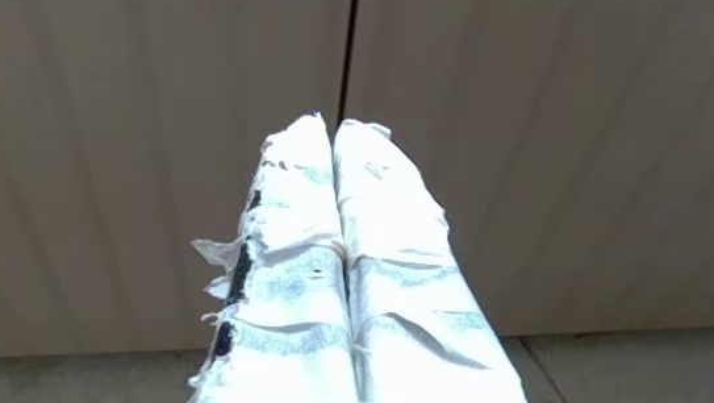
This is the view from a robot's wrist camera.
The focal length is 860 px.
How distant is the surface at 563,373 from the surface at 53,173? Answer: 50.0 cm
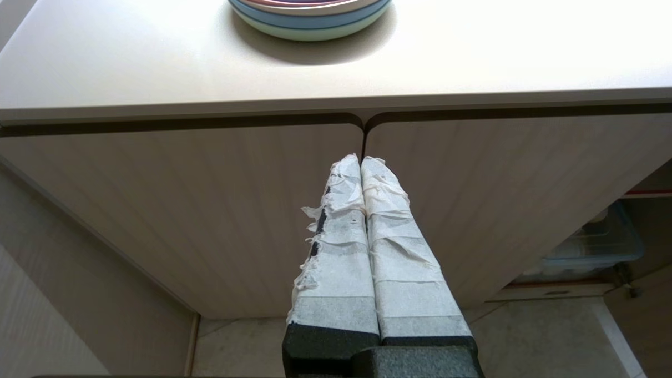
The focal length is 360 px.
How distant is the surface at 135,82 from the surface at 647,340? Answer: 132.5 cm
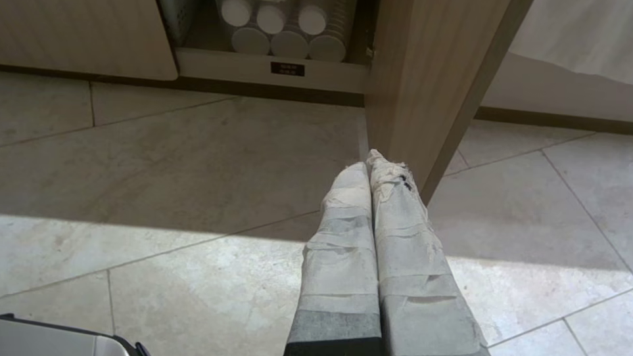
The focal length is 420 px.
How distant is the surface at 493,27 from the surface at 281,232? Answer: 55.3 cm
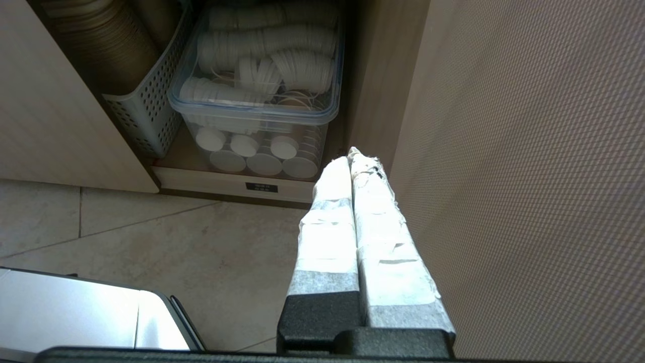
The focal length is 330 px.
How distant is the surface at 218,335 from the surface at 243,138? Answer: 38.3 cm
